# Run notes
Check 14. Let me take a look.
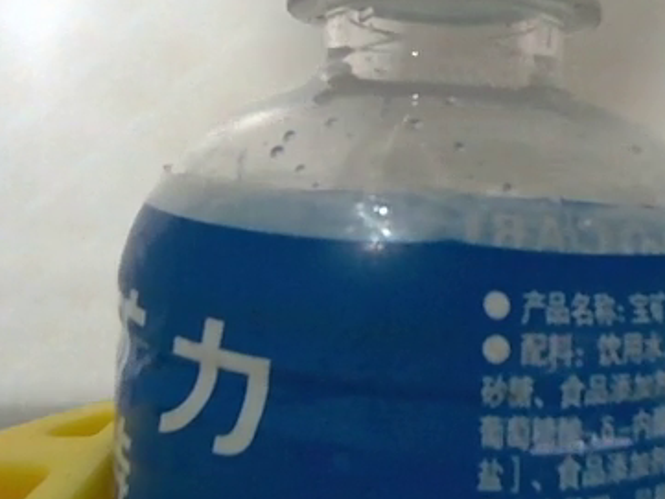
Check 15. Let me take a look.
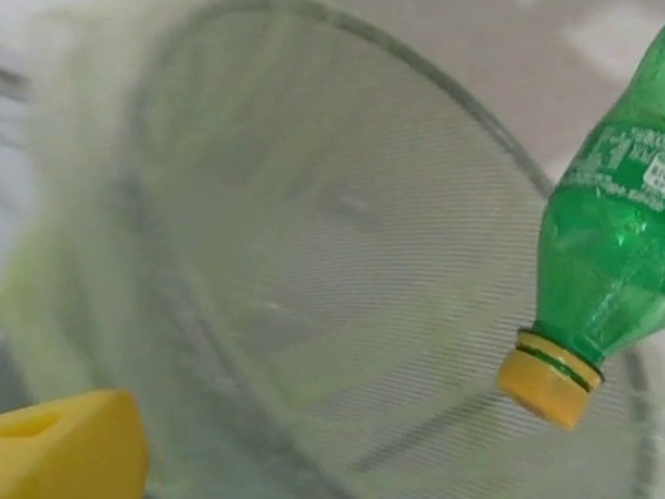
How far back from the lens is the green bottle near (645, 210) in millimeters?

217 millimeters.

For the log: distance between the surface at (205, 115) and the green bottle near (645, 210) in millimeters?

204 millimeters.

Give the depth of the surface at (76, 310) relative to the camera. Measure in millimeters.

216 millimeters.

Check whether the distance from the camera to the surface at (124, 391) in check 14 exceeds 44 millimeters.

Yes.

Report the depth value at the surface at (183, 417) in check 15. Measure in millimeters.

187 millimeters.

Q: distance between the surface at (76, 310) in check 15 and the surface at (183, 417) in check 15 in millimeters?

52 millimeters.

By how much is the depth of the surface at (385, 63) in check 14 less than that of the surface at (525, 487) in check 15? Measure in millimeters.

246 millimeters.

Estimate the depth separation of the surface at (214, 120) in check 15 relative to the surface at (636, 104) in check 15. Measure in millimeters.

114 millimeters.

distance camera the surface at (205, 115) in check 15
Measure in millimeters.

338 millimeters.

